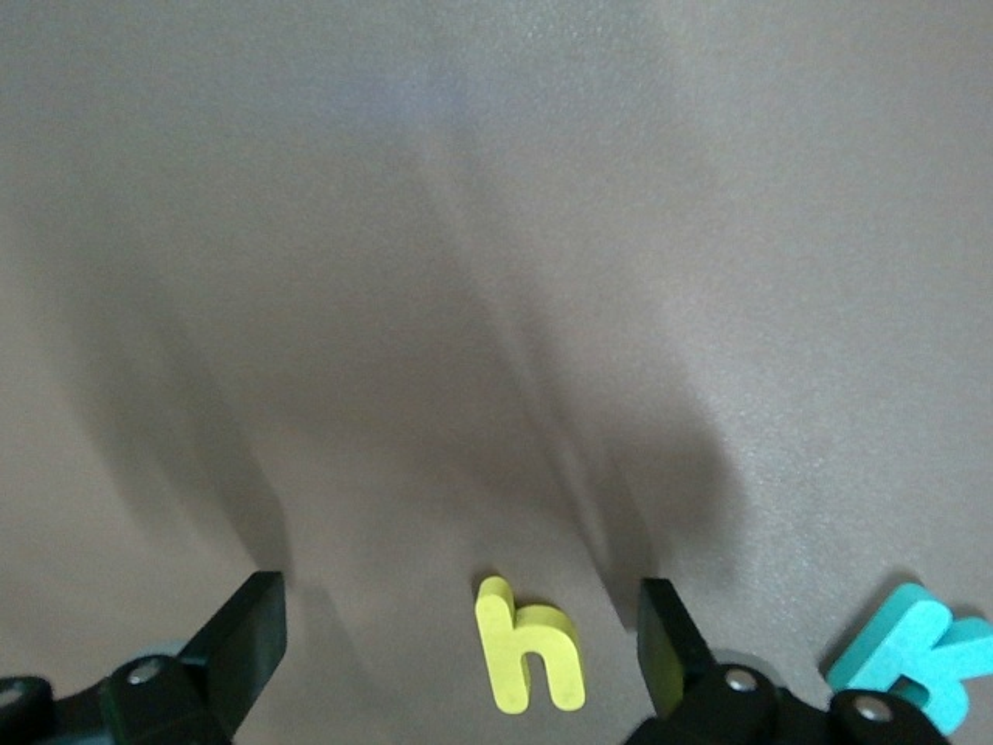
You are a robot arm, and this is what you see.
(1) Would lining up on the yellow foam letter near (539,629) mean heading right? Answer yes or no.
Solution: Yes.
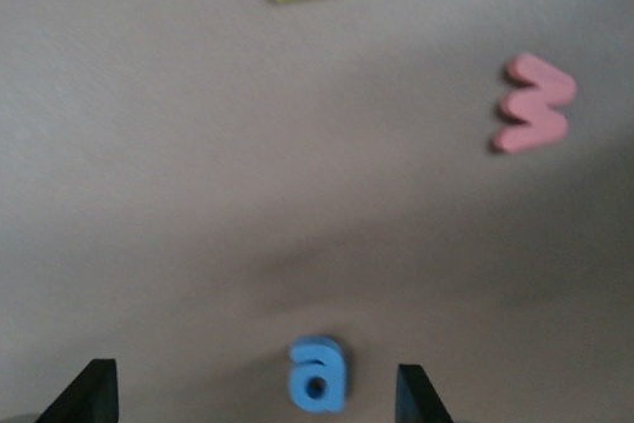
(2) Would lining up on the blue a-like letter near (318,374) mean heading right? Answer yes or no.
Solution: Yes.
